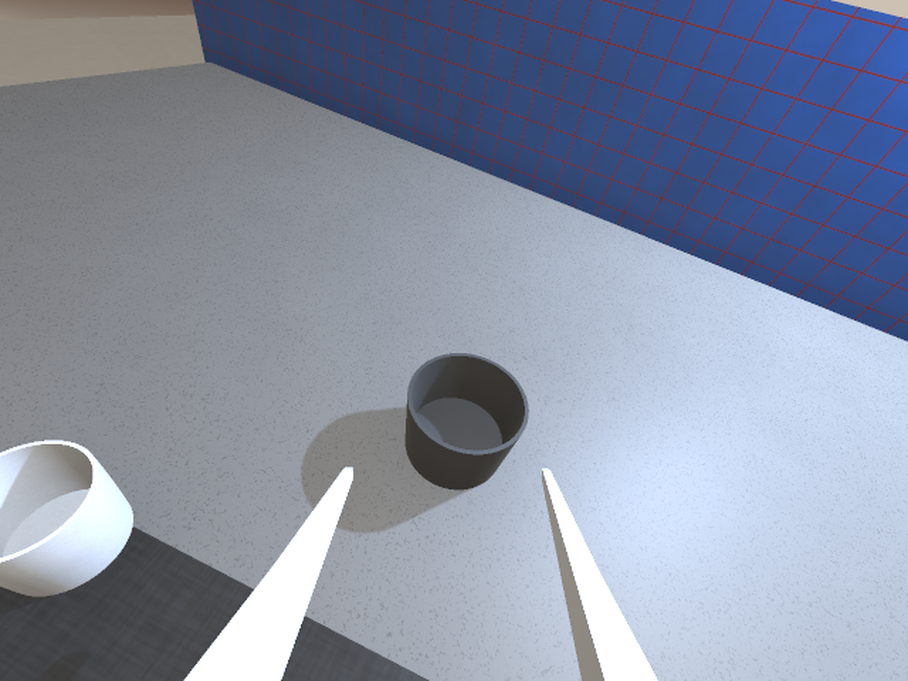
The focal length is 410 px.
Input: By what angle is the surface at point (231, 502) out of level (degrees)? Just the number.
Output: 0
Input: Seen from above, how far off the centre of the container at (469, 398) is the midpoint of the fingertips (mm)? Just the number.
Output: 63
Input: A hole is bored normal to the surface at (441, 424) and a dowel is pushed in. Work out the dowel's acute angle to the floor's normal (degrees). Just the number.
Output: 0
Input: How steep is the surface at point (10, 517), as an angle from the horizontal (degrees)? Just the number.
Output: 87
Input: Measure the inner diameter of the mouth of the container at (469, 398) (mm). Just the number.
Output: 60
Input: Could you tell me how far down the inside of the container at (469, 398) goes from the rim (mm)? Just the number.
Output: 36
